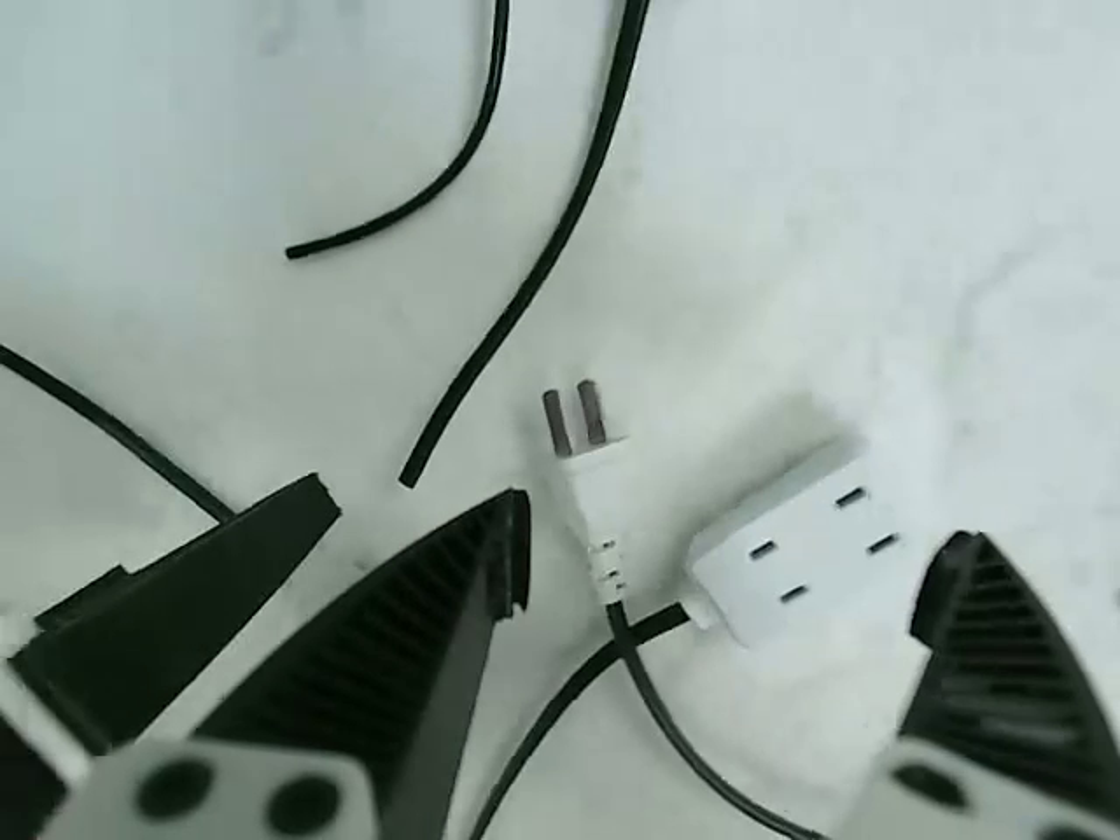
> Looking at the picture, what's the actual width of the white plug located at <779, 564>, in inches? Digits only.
1.3
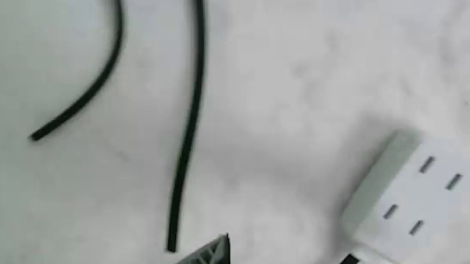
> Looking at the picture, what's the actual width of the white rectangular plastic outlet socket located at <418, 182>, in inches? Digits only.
1.4
